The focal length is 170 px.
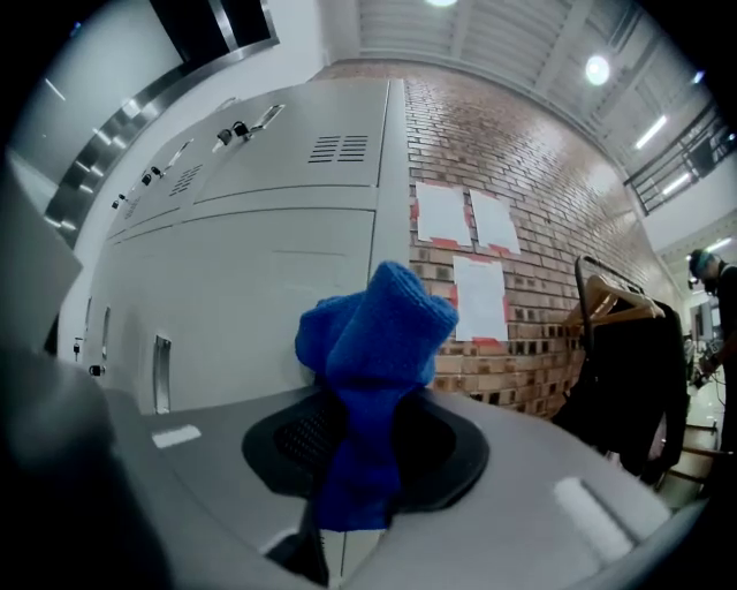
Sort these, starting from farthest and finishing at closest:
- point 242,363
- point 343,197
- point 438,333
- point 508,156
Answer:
point 508,156, point 343,197, point 242,363, point 438,333

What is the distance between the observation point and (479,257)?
59.8 centimetres

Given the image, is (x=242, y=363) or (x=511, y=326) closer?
(x=242, y=363)

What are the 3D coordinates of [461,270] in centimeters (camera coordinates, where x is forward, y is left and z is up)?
(58.5, -33.3, 8.8)

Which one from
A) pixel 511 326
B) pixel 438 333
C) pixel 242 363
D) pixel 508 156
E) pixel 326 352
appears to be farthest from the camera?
pixel 508 156

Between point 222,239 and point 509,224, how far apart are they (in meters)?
0.976

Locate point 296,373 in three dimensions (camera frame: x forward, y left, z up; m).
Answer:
(0.117, 0.054, -0.059)

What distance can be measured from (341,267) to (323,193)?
0.085 meters

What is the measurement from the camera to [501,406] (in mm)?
459

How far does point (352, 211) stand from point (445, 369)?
0.540 meters

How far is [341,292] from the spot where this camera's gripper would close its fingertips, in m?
0.062

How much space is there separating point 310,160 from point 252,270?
0.473 ft

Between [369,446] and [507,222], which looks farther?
[507,222]

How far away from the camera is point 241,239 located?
0.478 feet

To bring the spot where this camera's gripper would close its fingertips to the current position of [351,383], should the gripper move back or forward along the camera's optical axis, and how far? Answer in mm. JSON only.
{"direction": "back", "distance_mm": 28}

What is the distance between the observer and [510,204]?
26.48 inches

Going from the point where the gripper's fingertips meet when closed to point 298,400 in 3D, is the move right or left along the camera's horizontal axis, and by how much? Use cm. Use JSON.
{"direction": "left", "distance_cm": 2.6}

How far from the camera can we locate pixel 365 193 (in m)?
0.154

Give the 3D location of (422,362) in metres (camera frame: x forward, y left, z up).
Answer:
(0.069, -0.022, -0.029)

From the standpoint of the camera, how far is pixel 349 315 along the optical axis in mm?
93

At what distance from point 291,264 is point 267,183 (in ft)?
0.383

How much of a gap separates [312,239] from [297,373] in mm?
110

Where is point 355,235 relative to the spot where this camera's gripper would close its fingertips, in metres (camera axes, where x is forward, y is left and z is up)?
(0.036, 0.005, 0.103)

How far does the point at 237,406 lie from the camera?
0.056 meters

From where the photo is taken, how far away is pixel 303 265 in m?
0.137

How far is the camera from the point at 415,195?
0.672 m

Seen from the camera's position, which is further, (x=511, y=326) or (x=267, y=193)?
(x=511, y=326)
